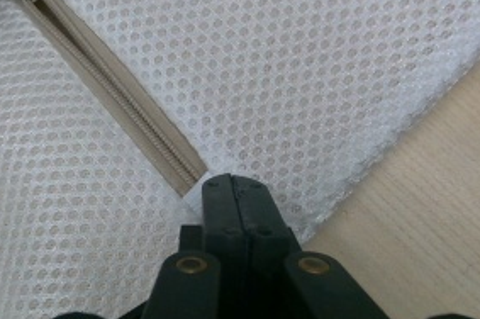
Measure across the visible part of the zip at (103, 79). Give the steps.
Real span ~ 1.3 cm
Opposite edges: (91, 89), (123, 63)
Apparent span = sqrt((123 - 91)**2 + (89 - 63)**2) = 41 px
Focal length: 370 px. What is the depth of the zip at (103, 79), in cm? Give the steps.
Depth = focal length * real span / apparent span = 370 * 1.3 / 41 = 11.7 cm
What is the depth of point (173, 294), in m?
0.061
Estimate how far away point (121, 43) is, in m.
0.120
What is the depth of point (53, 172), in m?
0.118
